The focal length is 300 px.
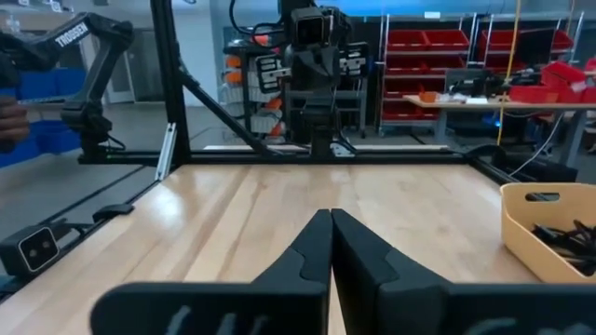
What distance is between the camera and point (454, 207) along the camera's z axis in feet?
1.697

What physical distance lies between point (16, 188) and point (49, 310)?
136.38 inches

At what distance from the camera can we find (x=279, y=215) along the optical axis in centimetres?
50.0

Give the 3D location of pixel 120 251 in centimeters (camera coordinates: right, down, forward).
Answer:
(-24.3, 11.2, 40.7)

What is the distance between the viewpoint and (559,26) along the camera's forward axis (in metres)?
4.270

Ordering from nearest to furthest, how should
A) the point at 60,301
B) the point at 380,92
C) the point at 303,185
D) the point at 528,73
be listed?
1. the point at 60,301
2. the point at 303,185
3. the point at 528,73
4. the point at 380,92

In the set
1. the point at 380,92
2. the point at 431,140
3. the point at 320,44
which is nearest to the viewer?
the point at 320,44

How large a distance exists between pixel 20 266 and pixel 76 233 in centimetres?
12.9

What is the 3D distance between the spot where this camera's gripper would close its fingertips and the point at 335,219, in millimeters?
15

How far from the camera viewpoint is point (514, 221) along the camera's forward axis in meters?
0.368

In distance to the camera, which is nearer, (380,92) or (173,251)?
(173,251)

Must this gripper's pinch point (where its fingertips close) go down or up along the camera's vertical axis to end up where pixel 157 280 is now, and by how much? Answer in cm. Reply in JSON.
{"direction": "down", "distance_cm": 11.3}

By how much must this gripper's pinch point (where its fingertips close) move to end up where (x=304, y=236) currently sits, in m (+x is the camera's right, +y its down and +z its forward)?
(-0.009, -0.001, -0.029)

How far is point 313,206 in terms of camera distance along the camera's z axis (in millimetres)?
532

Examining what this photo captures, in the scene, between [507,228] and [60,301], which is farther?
[507,228]

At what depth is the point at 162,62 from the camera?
0.689 metres

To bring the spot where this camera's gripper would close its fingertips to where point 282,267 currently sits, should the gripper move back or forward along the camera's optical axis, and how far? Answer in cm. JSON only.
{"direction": "back", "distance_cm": 4.5}

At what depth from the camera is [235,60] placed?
268.3 centimetres

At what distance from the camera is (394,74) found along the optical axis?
432.8 cm

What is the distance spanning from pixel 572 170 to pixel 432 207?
2.874m

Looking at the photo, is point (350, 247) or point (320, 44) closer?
point (350, 247)

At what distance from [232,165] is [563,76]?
282.2 cm

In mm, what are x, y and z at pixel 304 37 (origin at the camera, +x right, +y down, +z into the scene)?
(10, -205, 468)

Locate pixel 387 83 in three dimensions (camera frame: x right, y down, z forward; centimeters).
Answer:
(130.8, -126.3, 441.6)

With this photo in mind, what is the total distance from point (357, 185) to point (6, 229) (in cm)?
267.6

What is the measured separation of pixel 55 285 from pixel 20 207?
2.885m

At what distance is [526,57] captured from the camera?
3.590 m
